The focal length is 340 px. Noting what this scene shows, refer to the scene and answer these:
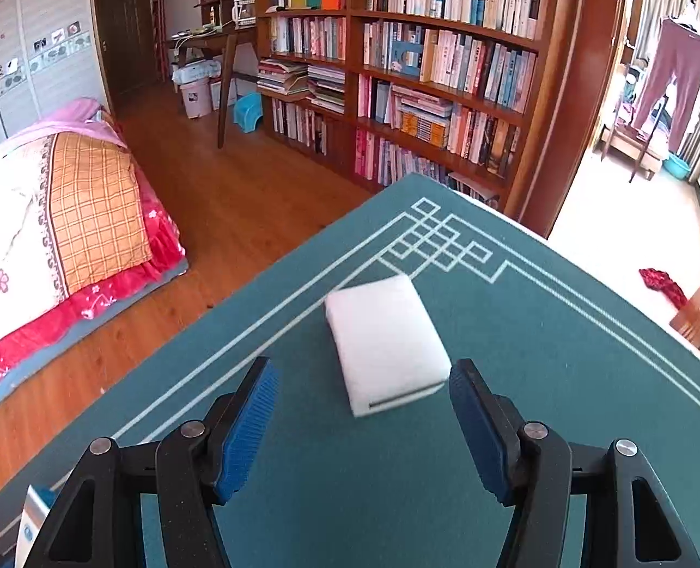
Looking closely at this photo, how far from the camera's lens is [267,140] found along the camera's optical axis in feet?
6.38

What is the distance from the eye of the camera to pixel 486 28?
2.447ft

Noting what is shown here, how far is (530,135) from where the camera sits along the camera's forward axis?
0.85 metres

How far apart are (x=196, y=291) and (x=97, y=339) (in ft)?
1.48

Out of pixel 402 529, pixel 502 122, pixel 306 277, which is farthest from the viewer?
pixel 502 122

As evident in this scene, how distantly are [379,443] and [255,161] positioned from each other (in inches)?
74.19

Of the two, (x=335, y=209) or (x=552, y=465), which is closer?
(x=552, y=465)

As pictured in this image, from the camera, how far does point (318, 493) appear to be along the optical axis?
131 millimetres

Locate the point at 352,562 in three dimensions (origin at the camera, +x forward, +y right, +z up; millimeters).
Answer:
(109, 0, -122)

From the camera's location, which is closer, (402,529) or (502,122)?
(402,529)

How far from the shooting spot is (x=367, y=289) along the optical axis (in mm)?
167

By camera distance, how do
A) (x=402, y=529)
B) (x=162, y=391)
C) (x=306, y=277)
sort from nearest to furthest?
1. (x=402, y=529)
2. (x=162, y=391)
3. (x=306, y=277)

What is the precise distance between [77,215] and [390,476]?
44.52 inches

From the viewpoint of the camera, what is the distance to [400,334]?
149 mm

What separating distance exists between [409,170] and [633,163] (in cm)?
238.2

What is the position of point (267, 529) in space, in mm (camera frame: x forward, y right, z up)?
(119, -38, -111)

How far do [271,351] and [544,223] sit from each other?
51.08 inches

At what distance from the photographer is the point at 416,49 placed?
0.99m

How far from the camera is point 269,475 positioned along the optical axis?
0.14 meters

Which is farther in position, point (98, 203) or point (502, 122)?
point (502, 122)

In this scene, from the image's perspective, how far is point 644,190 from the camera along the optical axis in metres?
1.86

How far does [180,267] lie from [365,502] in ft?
4.00

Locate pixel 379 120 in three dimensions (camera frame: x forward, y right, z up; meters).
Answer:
(1.337, 0.127, 0.713)
